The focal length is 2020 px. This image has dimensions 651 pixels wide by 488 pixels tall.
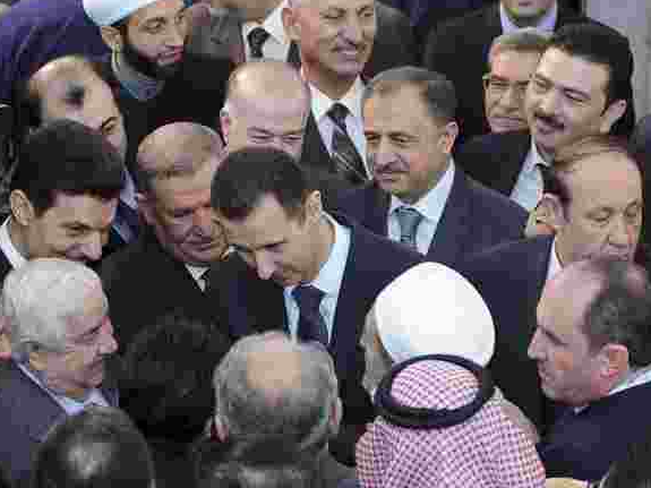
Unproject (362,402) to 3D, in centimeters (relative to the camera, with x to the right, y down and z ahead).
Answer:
(9, 36, 460)

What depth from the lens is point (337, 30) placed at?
569 cm

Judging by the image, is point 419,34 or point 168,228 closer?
point 168,228

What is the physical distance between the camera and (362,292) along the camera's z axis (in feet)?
15.3

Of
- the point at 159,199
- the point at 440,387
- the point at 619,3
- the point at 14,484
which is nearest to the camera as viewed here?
the point at 440,387

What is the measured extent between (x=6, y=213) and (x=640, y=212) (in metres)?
1.63

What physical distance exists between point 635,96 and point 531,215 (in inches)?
127

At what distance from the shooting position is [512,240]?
503 cm

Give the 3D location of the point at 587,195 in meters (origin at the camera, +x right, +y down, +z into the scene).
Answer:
(0.63, -0.12, 4.85)

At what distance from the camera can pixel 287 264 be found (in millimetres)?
4628

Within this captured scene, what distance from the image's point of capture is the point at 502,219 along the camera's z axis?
17.1 feet

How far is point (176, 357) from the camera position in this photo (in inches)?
152

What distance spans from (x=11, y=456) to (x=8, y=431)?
66 mm

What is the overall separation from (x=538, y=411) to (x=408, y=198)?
79 centimetres

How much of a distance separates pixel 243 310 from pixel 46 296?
2.07 feet

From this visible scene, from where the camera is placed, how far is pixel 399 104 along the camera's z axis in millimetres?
5214

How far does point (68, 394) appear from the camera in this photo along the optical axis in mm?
4302

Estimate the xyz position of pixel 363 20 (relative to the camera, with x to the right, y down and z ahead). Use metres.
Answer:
(0.11, -0.63, 5.75)

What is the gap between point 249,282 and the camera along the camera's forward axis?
189 inches

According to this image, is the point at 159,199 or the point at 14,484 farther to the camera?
the point at 159,199

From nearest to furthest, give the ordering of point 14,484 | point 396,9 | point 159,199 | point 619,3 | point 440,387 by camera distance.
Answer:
point 440,387, point 14,484, point 159,199, point 396,9, point 619,3

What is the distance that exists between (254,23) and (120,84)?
0.72 meters

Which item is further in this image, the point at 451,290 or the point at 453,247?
the point at 453,247
